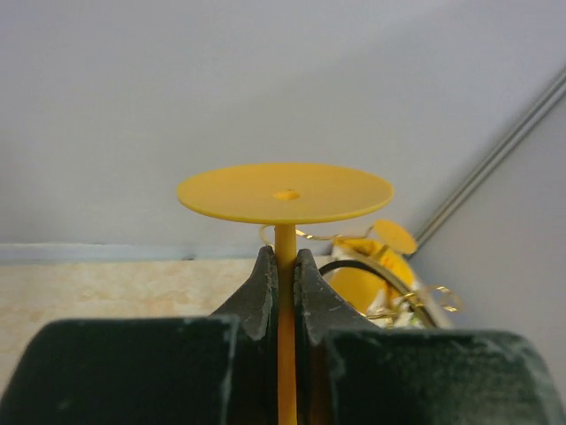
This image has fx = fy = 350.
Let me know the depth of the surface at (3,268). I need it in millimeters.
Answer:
503 millimeters
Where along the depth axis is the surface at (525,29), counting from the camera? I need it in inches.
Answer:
23.5 inches
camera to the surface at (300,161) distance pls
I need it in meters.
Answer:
0.631 meters
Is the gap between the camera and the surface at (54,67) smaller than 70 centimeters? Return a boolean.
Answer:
true
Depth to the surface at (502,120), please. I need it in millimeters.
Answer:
768 millimeters
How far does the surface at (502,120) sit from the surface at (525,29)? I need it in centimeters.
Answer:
21.5 centimeters
